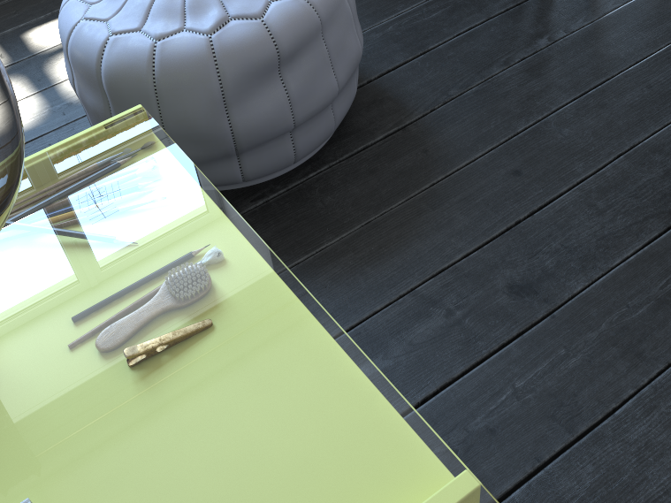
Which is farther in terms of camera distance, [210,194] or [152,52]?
[210,194]

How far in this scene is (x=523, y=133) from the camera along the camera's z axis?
1585 millimetres

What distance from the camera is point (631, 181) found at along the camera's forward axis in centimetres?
147

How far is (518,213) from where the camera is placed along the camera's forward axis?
1.44 metres

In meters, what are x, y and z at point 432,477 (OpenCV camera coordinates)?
(1.19, 2.77, 10.06)

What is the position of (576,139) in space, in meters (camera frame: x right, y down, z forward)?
(0.48, -0.22, 1.56)

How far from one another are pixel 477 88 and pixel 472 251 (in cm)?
47

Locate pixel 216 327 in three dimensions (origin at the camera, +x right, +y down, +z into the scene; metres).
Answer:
(-1.62, 1.02, 10.66)

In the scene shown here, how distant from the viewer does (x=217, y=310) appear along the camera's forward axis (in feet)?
35.0

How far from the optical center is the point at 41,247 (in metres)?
10.5

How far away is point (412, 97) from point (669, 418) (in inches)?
33.0

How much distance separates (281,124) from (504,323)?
523 millimetres

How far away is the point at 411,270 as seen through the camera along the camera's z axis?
1.38 meters

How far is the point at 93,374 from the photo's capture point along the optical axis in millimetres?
10603

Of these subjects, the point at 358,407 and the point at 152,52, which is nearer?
the point at 152,52

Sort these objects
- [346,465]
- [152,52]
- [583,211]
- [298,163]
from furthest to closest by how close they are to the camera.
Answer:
[346,465]
[298,163]
[583,211]
[152,52]

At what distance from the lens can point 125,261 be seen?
1061 centimetres

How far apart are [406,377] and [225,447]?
31.9ft

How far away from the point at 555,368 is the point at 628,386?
0.10 metres

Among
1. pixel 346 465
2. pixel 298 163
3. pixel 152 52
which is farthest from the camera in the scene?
pixel 346 465

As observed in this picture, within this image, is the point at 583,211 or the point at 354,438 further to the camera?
the point at 354,438

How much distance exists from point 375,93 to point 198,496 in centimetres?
960

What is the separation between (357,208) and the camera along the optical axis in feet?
4.91
